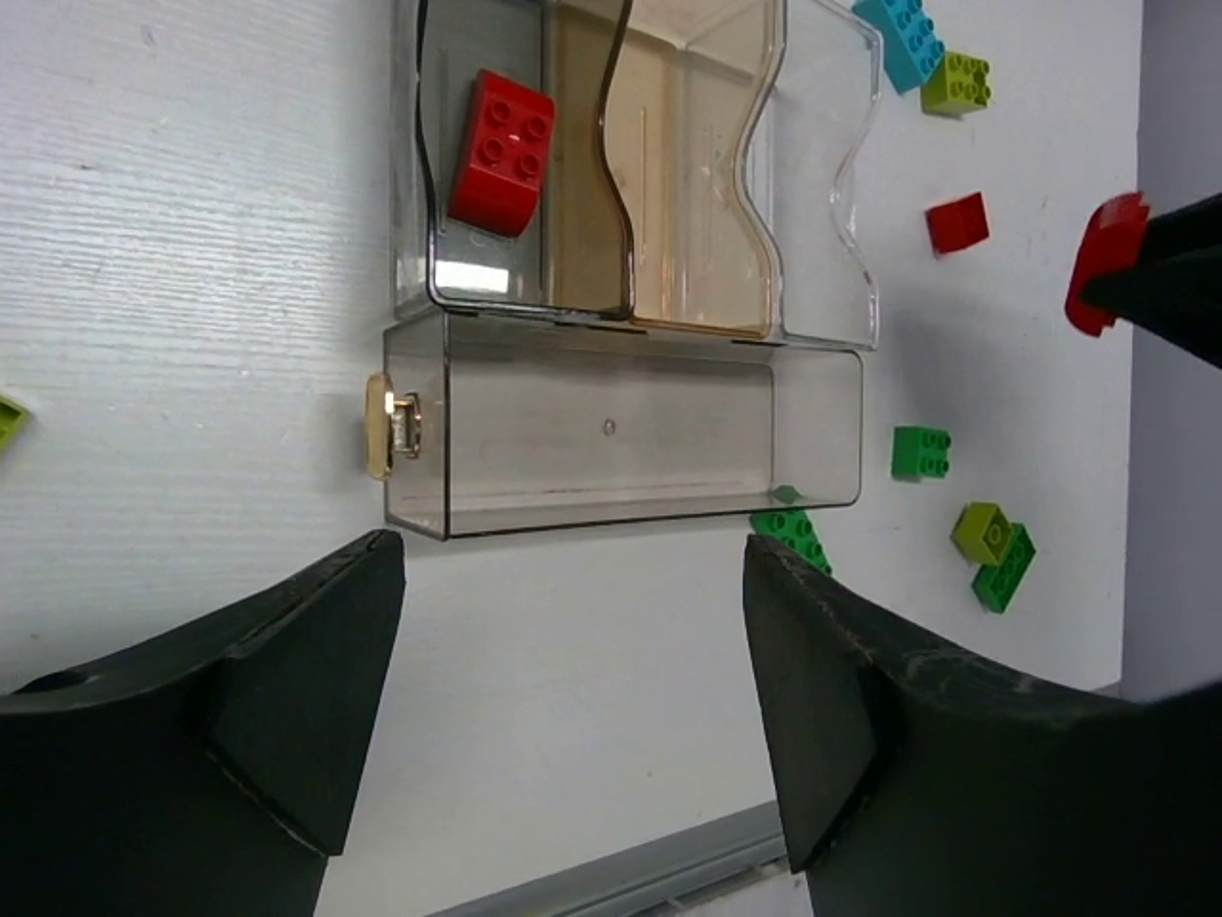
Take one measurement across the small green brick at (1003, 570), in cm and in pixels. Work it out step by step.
Physical size ~ 6.6 cm
Edge pixels: (984, 605), (1026, 530)
Size in pixels = sqrt((1026 - 984)**2 + (605 - 530)**2) = 86 px
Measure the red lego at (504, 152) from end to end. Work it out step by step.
Physical size ~ 6.0 cm
Edge pixels: (487, 230), (520, 84)
Size in pixels = sqrt((520 - 487)**2 + (230 - 84)**2) = 150 px
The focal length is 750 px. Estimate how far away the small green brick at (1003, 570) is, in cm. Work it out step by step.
Depth = focal length * physical size / size in pixels = 750 * 6.6 / 86 = 57.6 cm
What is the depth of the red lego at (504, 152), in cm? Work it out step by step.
Depth = focal length * physical size / size in pixels = 750 * 6.0 / 150 = 30.0 cm
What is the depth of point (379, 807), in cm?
30.9
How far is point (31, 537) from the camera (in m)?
0.243
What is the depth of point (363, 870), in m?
0.307
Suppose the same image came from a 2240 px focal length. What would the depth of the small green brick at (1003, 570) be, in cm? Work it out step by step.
Depth = focal length * physical size / size in pixels = 2240 * 6.6 / 86 = 171.9 cm
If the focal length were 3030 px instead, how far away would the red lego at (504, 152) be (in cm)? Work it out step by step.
Depth = focal length * physical size / size in pixels = 3030 * 6.0 / 150 = 121.2 cm
